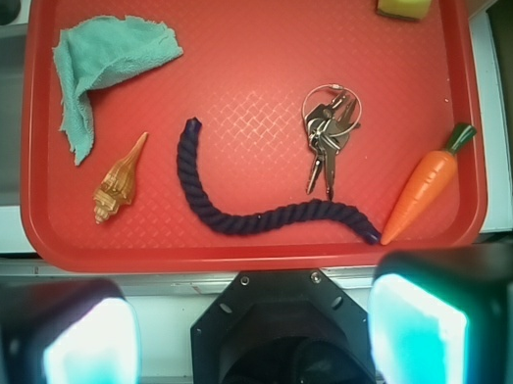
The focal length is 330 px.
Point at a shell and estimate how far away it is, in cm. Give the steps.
Location: (120, 182)
Endpoints: (110, 170), (135, 187)
Size in pixels = sqrt((135 - 110)**2 + (187 - 170)**2) = 30 px
Real size ~ 2.4 cm
Depth = focal length * real size / size in pixels = 330 * 2.4 / 30 = 26.4 cm
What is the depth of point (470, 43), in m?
0.293
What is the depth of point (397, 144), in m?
0.295
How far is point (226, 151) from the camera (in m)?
0.289
